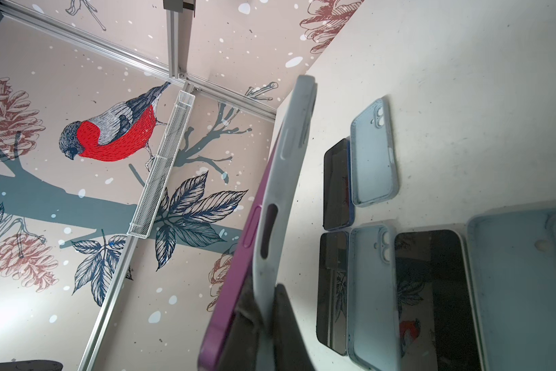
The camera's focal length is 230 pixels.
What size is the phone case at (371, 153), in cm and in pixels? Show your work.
Physical span ≈ 15.4 cm
Endpoints: (367, 107), (376, 202)
Span in the image = √((376 − 367)² + (202 − 107)²) = 95 px
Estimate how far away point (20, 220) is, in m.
0.628
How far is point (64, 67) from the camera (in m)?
0.755
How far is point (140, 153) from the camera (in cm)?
77.5
